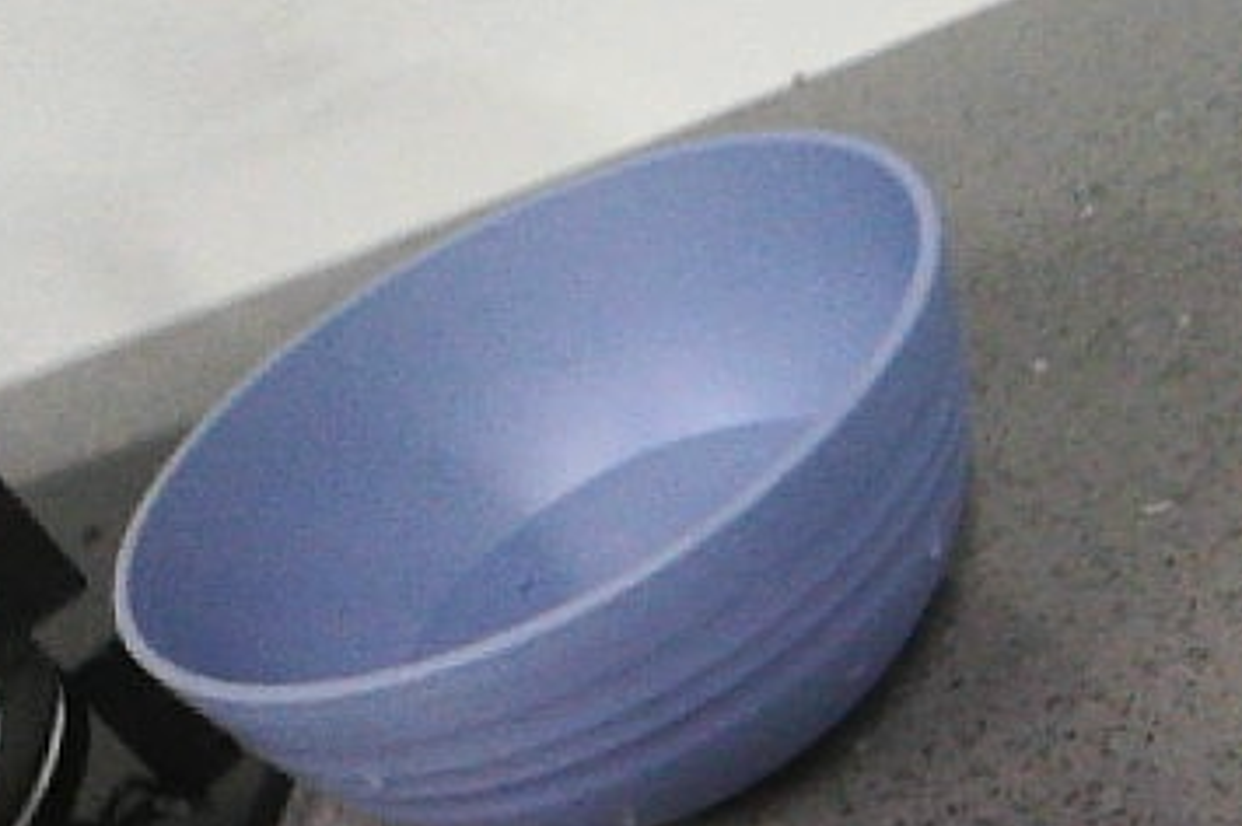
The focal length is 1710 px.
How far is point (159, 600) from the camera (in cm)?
28.5
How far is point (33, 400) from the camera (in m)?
0.59
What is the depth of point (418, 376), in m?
0.34
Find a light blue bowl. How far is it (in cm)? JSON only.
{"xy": [586, 516], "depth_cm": 34.9}
